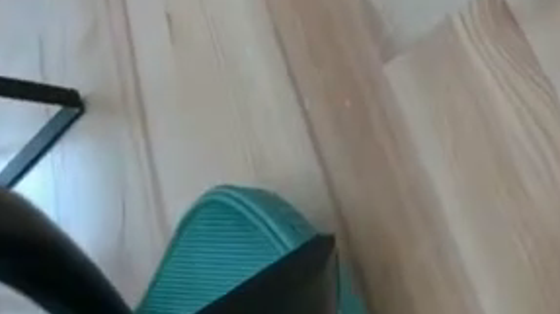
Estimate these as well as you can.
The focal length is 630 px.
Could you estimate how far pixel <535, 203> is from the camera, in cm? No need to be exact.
Maybe 15 cm.

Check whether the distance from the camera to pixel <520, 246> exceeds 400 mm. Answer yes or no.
No

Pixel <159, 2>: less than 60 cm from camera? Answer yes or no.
Yes

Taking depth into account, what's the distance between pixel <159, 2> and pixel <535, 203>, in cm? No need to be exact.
It comes to 20 cm.

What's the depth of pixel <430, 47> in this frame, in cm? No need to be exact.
Roughly 19 cm from the viewpoint.

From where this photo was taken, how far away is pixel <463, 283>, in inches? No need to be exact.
7 in.

